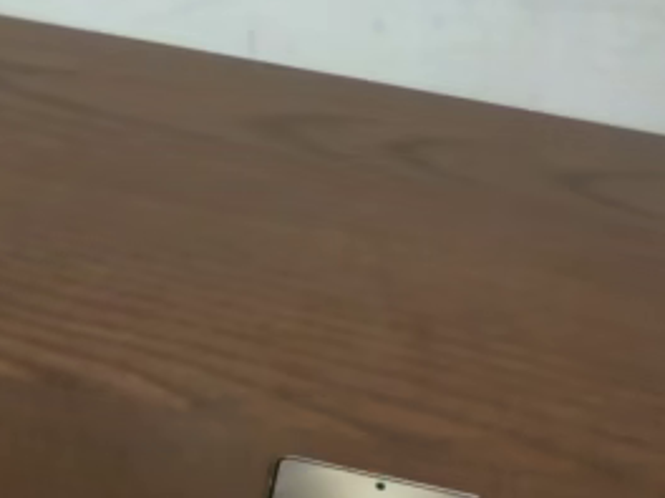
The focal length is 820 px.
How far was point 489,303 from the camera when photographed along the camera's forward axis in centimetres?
41.2

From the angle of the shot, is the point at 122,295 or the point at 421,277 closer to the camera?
the point at 122,295

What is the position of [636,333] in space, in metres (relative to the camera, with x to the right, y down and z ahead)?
(0.150, 0.041, 0.415)

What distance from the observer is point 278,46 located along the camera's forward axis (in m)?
0.59

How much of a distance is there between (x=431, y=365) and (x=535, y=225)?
153 millimetres

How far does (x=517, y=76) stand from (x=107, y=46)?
0.30m

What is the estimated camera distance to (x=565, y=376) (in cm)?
37.8

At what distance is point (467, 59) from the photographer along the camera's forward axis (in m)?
0.60

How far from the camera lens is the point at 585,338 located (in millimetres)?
404

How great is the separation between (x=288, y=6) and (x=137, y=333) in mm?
314

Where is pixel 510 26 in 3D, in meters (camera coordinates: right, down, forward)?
(0.127, -0.160, 0.585)

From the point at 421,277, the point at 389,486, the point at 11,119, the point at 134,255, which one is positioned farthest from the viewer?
the point at 11,119

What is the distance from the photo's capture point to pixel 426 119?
0.57 meters

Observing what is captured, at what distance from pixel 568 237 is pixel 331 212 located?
0.14 m

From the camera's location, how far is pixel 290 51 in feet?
1.95

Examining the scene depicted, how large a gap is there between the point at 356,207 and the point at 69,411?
20.9 cm

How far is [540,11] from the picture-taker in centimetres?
57.9

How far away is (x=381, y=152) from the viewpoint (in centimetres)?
52.1

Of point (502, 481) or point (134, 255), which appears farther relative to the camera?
point (134, 255)

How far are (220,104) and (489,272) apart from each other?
0.21m

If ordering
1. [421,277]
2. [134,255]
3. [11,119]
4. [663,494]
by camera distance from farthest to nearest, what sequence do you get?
[11,119] → [421,277] → [134,255] → [663,494]

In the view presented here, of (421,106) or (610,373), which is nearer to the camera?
(610,373)

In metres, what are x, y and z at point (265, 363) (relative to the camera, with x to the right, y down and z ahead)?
(-0.029, 0.048, 0.348)
